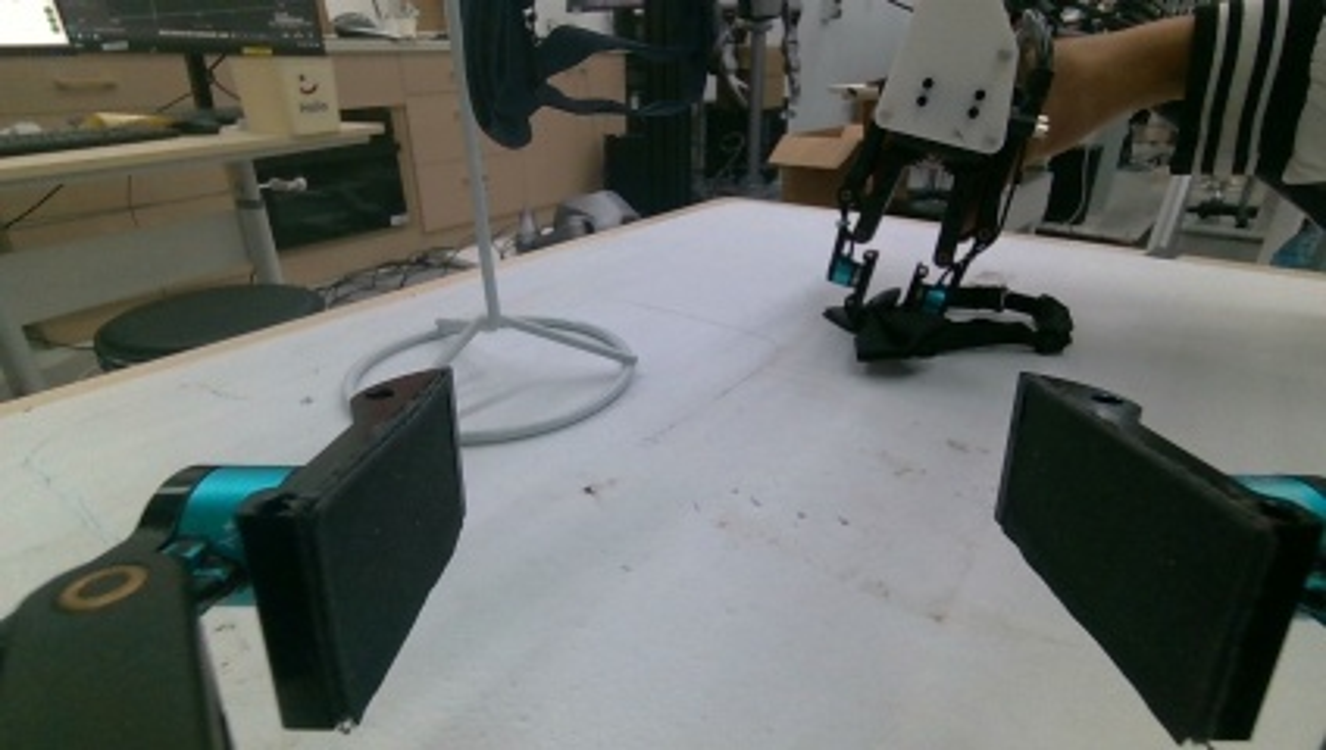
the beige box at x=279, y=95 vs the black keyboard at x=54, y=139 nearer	black keyboard
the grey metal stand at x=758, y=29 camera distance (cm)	325.9
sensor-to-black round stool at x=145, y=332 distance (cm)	98.7
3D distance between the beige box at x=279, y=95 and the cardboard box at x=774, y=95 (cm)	273.4
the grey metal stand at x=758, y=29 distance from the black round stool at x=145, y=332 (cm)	303.6
